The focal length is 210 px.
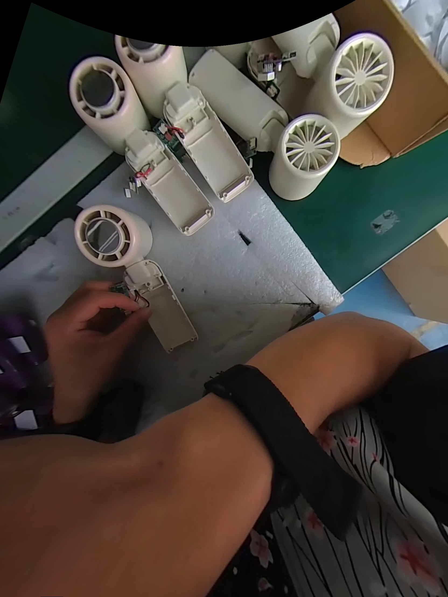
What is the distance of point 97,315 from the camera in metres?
0.195

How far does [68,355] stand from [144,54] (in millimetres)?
269

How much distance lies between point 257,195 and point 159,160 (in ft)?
0.366

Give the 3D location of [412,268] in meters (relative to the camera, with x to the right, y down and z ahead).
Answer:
(0.743, -0.117, 0.818)

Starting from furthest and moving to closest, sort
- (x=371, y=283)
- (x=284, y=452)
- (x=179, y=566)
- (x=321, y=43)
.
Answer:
(x=371, y=283)
(x=321, y=43)
(x=284, y=452)
(x=179, y=566)

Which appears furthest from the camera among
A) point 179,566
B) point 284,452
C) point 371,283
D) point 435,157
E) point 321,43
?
point 371,283

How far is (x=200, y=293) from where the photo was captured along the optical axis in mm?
248

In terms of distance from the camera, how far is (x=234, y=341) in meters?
0.253

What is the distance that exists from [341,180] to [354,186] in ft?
0.061

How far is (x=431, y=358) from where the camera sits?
0.155 meters

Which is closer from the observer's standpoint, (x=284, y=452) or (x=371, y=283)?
(x=284, y=452)

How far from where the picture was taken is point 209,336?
0.248 metres

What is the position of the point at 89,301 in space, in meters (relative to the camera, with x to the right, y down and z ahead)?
(-0.119, 0.002, 0.185)

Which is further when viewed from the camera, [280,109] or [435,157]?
[435,157]

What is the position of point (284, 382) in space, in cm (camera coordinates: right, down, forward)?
(3.3, 4.6, 11.3)

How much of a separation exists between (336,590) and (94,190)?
0.371m

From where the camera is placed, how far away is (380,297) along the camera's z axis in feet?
3.229

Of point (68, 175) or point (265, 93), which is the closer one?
point (265, 93)

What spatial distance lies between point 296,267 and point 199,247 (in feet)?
0.379

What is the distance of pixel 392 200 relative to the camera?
0.245 meters

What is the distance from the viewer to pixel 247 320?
0.822 ft

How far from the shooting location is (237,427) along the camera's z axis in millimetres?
91

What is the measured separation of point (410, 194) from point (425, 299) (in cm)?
88.7
